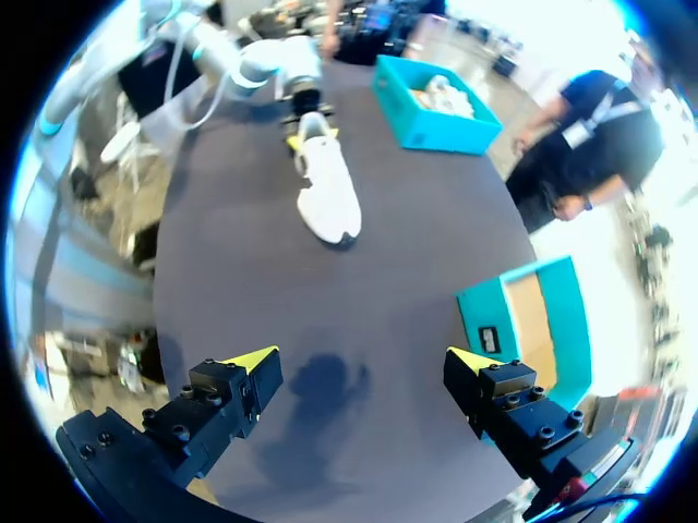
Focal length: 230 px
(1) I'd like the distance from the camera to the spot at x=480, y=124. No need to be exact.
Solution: ~48cm.
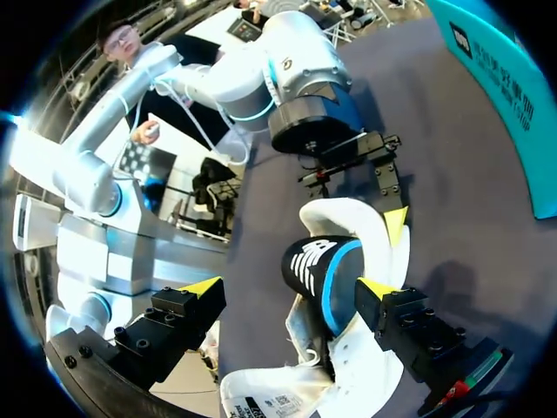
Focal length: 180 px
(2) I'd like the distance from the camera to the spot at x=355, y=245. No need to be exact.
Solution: ~13cm.
